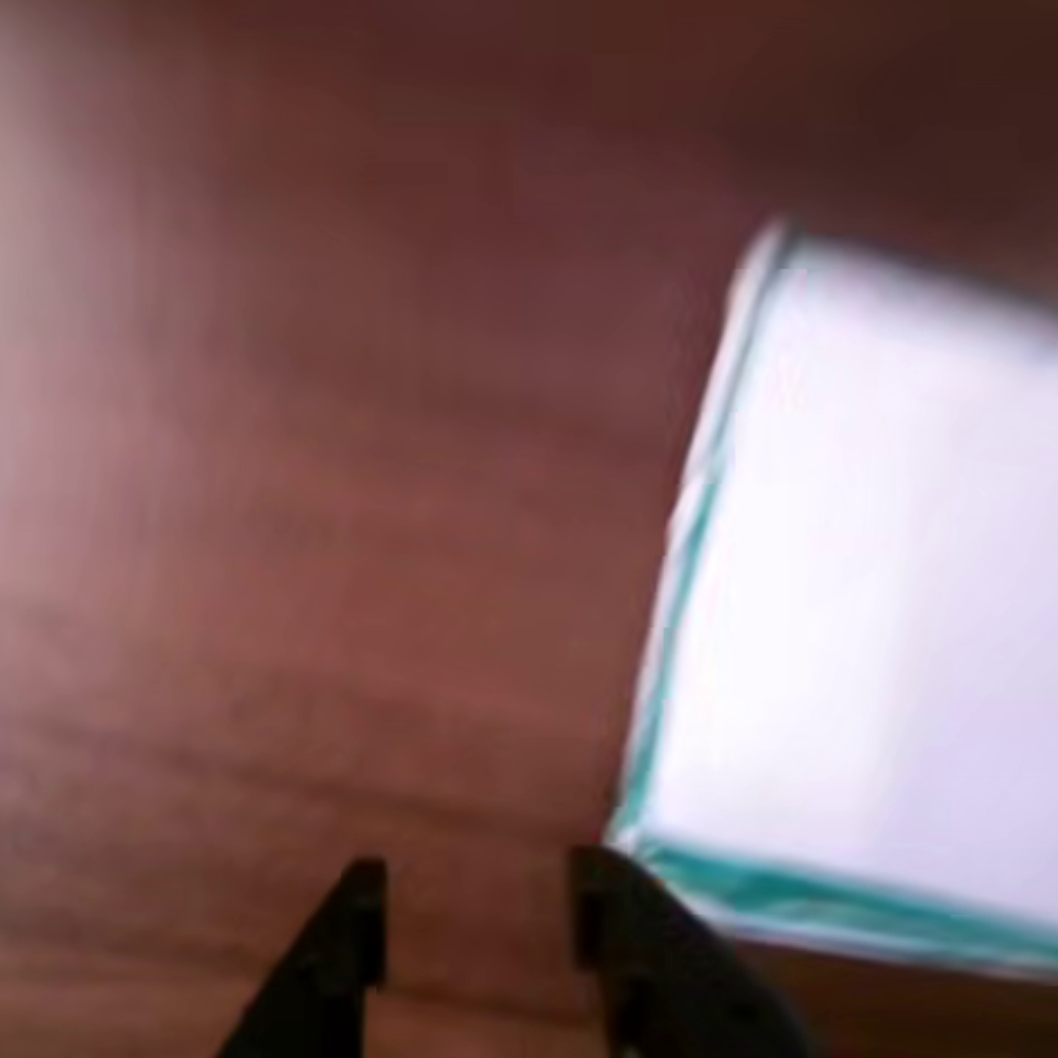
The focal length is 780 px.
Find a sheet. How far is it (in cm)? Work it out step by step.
Pixel: (947, 633)
Edge pixels: (913, 961), (1048, 314)
Size in the image = √((1048 − 913)² + (961 − 314)²) = 661 px
Physical size ≈ 17.8 cm
Depth = focal length × physical size / size in the image = 780 × 17.8 / 661 = 21.0 cm
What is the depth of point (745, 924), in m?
0.195
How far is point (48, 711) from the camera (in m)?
0.180
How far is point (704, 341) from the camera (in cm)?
20.6
